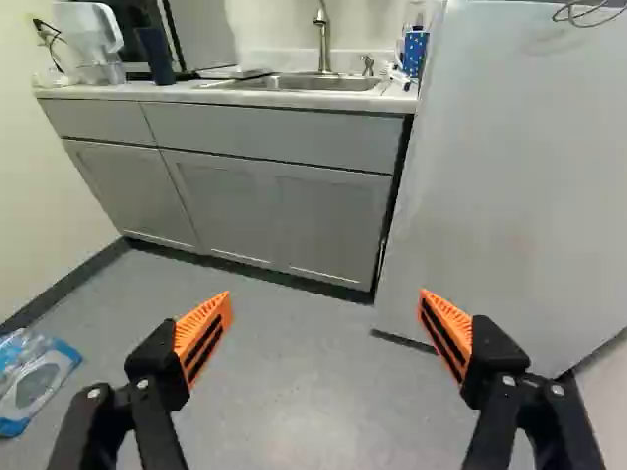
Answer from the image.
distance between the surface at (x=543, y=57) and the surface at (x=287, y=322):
996 millimetres.
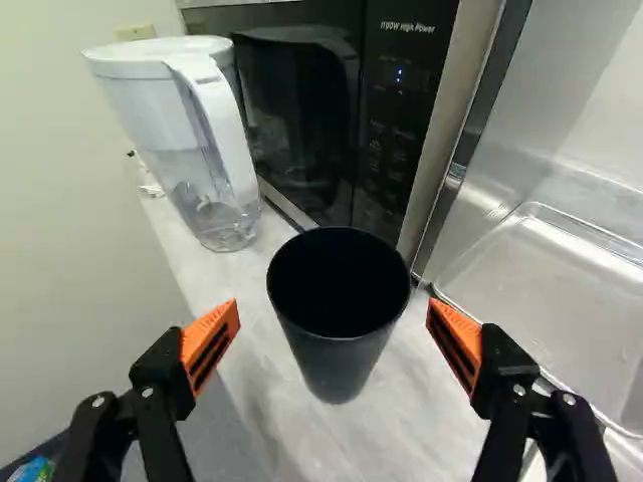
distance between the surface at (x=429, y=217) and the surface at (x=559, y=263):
323 millimetres.
